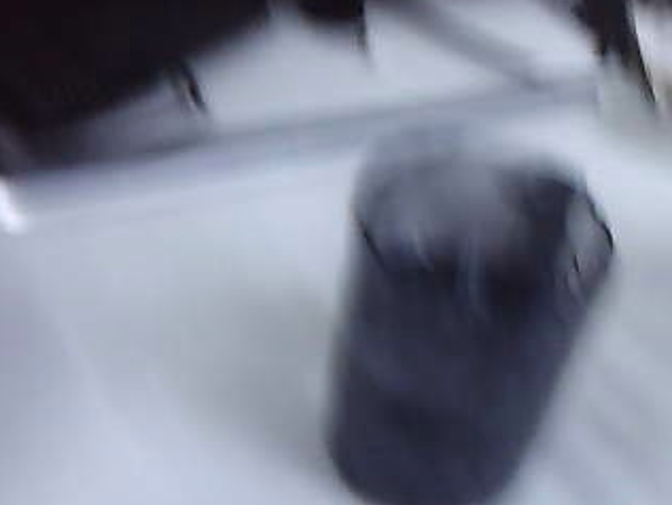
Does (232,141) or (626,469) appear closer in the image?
(626,469)

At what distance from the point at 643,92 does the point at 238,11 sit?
8.79 inches

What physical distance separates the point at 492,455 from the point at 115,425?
12.2cm

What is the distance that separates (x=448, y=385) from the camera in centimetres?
26.9

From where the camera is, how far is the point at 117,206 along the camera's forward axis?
405 mm

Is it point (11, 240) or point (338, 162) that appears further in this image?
point (338, 162)

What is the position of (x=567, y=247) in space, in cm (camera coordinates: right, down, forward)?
(6.8, -0.2, 27.9)

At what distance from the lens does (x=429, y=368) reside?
0.266 meters

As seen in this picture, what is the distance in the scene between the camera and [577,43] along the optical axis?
22.30 inches

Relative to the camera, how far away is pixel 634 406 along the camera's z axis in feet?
1.172

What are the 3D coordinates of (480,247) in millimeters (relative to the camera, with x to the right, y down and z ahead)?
(43, -2, 289)

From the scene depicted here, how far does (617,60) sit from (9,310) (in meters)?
0.363

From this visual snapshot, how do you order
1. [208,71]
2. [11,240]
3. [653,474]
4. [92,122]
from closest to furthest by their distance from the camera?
[653,474]
[11,240]
[92,122]
[208,71]

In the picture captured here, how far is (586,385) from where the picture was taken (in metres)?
0.362

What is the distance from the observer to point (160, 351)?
35.0 cm

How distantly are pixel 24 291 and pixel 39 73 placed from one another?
98 mm

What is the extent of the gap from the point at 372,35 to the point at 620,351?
0.797 feet

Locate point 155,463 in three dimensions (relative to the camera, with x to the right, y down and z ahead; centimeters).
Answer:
(-5.6, 6.7, 31.5)

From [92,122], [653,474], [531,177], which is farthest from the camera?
[92,122]

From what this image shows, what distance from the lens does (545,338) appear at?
265 mm

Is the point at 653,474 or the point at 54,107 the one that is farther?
the point at 54,107

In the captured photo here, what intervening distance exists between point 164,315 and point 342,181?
113mm

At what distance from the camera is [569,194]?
0.954 feet
